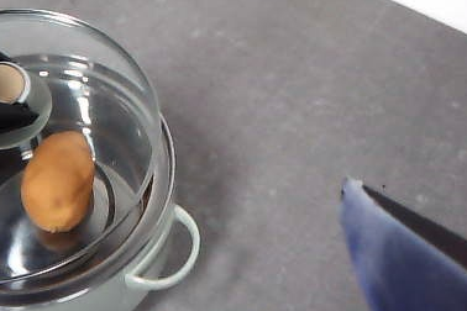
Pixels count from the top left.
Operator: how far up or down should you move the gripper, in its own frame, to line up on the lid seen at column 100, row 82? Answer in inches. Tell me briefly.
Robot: Go 4.4 in down.
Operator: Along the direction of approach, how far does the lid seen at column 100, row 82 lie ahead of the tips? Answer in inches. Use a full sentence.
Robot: The fingertips would draw level with the lid seen at column 100, row 82 after a forward move of 14.4 in.
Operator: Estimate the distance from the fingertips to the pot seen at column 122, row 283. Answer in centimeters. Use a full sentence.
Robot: The separation between the fingertips and the pot seen at column 122, row 283 measures 31.7 cm.
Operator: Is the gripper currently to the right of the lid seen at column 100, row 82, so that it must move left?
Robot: Yep.
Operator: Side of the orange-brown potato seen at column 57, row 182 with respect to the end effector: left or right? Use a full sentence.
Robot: The side of the gripper that the orange-brown potato seen at column 57, row 182 is on is the left.
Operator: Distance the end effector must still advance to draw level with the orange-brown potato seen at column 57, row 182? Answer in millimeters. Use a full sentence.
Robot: Moving straight along its axis, the tool tip reaches the level of the orange-brown potato seen at column 57, row 182 after 305 mm.
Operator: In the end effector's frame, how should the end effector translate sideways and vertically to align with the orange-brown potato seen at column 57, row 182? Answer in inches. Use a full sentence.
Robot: It's 3.4 in left and 7.1 in down in the gripper's frame.
